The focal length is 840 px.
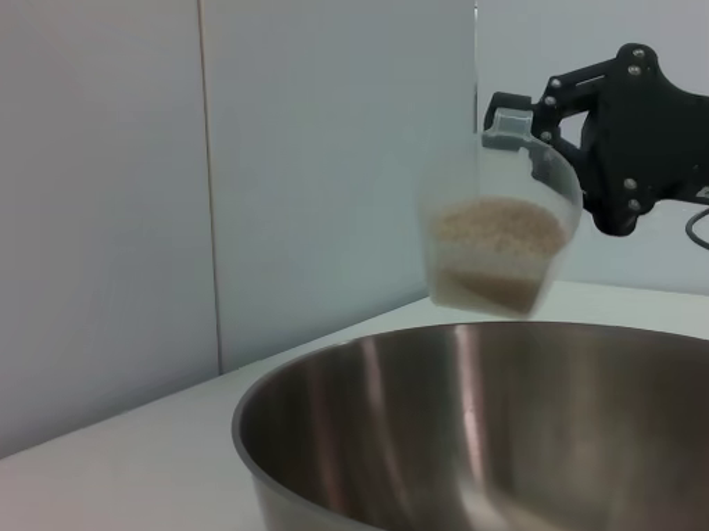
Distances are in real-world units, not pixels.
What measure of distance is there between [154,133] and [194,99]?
0.044 m

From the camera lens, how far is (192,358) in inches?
24.85

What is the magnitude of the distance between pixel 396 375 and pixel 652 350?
0.101m

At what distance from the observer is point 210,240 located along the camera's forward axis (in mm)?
631

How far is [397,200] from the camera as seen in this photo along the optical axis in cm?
82.6

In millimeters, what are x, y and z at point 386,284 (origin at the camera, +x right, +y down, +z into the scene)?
(31, 19, 829)

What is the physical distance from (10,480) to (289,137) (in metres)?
0.338

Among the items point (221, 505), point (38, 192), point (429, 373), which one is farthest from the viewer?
point (38, 192)

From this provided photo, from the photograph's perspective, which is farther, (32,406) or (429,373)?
(32,406)

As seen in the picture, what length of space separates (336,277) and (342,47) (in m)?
0.202

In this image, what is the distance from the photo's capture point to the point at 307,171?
711 mm

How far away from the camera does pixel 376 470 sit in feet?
1.091

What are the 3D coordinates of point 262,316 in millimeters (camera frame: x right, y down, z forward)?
(-75, 42, 689)

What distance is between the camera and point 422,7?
819 mm

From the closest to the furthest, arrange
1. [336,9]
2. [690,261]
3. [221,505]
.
1. [221,505]
2. [336,9]
3. [690,261]

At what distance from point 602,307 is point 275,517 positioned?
0.663 m

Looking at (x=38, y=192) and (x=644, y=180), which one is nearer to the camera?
(x=644, y=180)

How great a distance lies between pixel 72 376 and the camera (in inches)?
21.58

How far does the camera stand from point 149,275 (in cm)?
58.7

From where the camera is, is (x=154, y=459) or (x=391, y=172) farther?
(x=391, y=172)

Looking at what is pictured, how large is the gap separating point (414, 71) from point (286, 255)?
245 millimetres

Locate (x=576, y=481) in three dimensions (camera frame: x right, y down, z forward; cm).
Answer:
(8.9, 8.7, 34.4)

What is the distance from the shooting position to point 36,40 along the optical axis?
49.7cm
